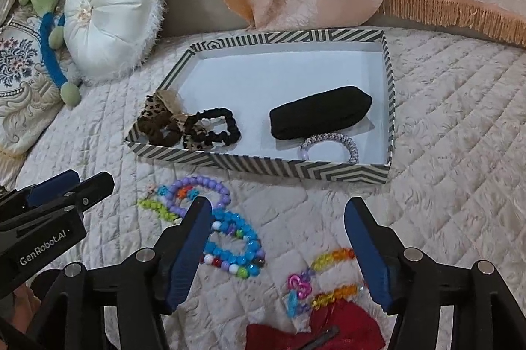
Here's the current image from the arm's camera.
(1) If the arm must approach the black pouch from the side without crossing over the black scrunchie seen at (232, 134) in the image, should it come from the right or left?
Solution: right
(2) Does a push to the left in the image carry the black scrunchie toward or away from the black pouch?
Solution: away from
